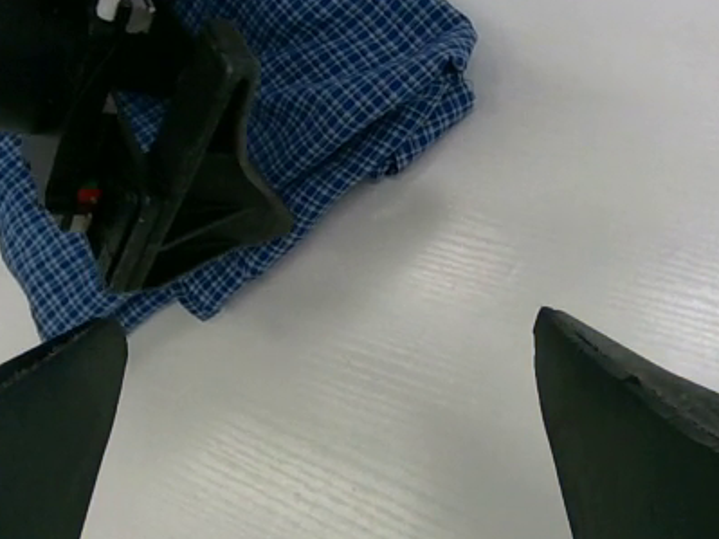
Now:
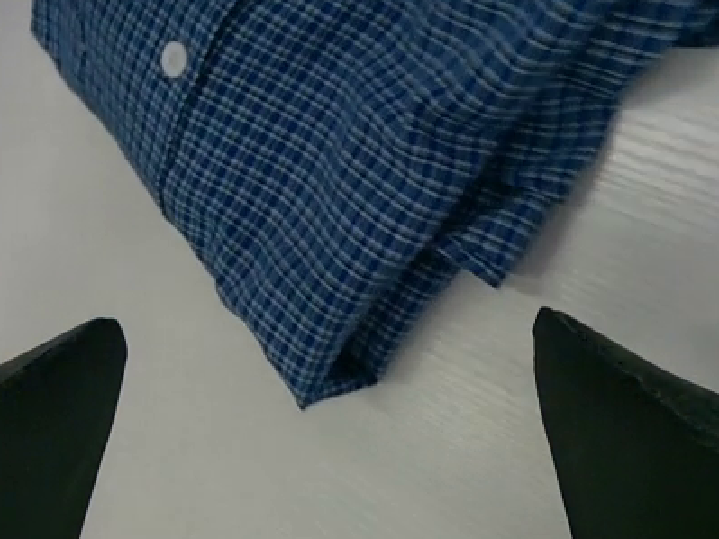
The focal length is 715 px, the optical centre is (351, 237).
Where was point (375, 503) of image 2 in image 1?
[216, 375]
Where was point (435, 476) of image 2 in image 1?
[266, 337]
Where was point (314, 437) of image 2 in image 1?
[158, 335]
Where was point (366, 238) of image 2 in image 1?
hidden
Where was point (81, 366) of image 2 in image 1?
on the gripper
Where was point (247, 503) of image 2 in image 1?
hidden
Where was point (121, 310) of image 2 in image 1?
out of view
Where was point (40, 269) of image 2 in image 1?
out of view
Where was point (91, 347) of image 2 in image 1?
on the gripper
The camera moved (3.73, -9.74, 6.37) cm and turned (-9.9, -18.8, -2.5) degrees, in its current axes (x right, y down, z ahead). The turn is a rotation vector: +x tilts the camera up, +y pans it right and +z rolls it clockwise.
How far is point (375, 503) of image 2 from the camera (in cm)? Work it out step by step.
In image 1: (216, 375)
Lens distortion: small
Without the rotation = (216, 375) rotated by (9.9, 18.8, 2.5) degrees = (451, 247)
Shift in y = 247 - 503 = -256 px
Pixels from centre = 247 - 237 = 10 px
Depth = (focal length * move down - pixels from centre * move ahead) / shift = (715 * (-9.74) - 10 * 6.37) / (-256) = (-6964.1 - 63.7) / (-256) = -7027.8 / (-256) = 27.5 cm
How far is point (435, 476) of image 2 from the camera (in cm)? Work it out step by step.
In image 1: (266, 337)
Lens distortion: small
Without the rotation = (266, 337) rotated by (9.9, 18.8, 2.5) degrees = (502, 214)
Shift in y = 214 - 476 = -262 px
Pixels from centre = 214 - 237 = -23 px
Depth = (focal length * move down - pixels from centre * move ahead) / shift = (715 * (-9.74) - (-23) * 6.37) / (-262) = (-6964.1 - (-146.51)) / (-262) = -6817.59 / (-262) = 26.0 cm
